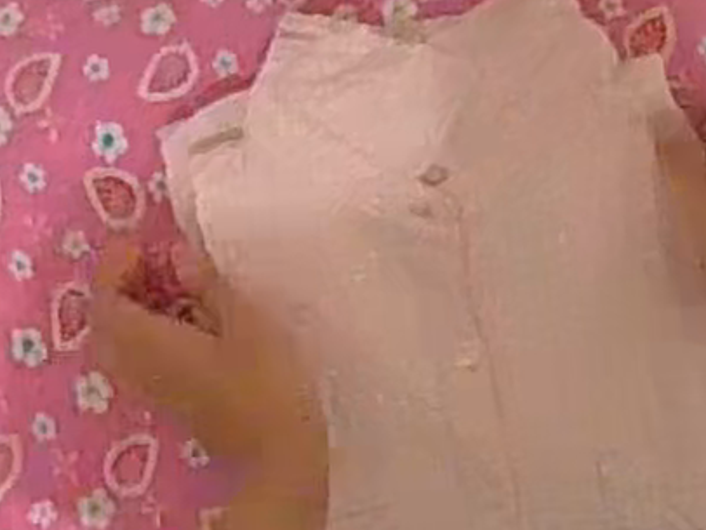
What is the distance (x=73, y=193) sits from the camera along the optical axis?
0.616 meters

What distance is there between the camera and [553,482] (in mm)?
564

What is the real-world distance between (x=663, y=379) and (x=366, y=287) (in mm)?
141

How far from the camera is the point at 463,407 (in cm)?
56.1

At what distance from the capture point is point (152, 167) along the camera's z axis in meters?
0.607

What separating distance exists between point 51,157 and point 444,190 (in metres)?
0.193

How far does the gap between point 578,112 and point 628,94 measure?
0.079 feet

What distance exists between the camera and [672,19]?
59.3 centimetres

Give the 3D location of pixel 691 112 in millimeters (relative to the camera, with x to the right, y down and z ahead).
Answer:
(151, -69, 550)

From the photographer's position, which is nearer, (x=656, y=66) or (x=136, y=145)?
(x=656, y=66)

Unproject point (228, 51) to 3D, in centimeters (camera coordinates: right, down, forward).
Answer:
(-5.8, -10.2, 61.9)

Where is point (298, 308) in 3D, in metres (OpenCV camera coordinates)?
(-0.024, 0.019, 0.560)

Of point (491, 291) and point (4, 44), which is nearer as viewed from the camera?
point (491, 291)

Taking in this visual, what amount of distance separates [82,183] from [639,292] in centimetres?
26.6

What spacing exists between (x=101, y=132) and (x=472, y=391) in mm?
216

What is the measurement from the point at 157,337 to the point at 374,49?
0.538 feet

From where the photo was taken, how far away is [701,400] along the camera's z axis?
0.559 meters

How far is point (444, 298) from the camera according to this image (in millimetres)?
561

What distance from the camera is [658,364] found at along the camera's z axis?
21.95 inches

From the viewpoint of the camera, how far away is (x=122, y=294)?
0.593 m

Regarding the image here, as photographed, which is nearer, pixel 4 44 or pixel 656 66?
pixel 656 66
